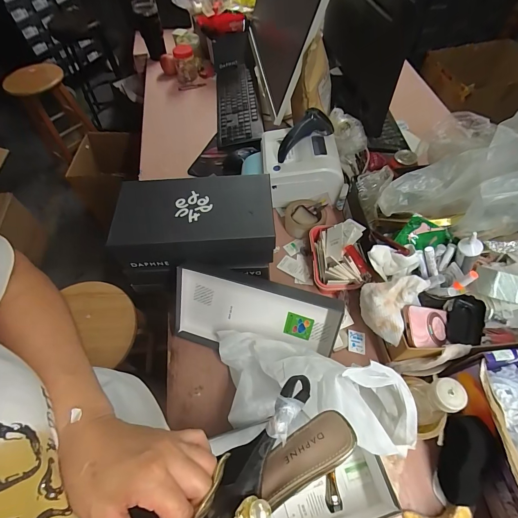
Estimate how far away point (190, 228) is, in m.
0.56
